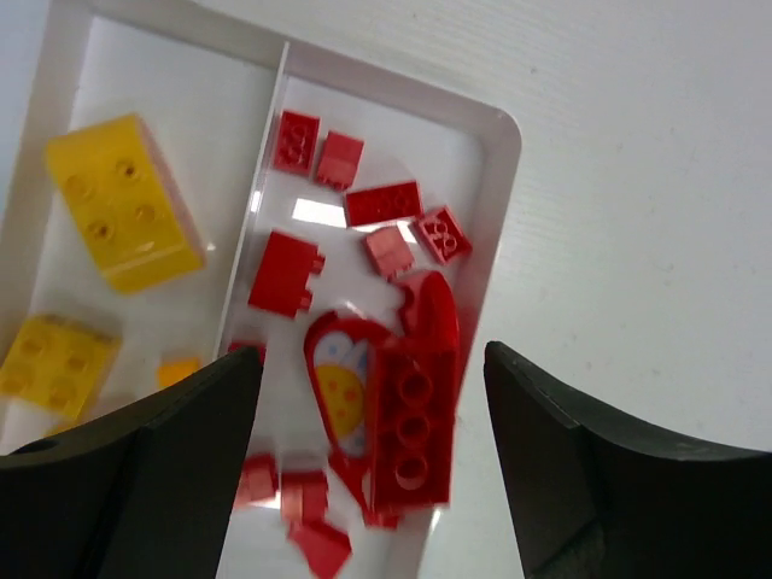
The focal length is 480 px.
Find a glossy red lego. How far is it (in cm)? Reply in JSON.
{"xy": [291, 258], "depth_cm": 18.5}
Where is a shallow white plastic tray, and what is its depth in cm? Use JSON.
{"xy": [210, 91], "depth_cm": 20.1}
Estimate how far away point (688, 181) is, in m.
0.26
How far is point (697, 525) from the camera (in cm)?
5.2
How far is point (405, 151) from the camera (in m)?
0.22
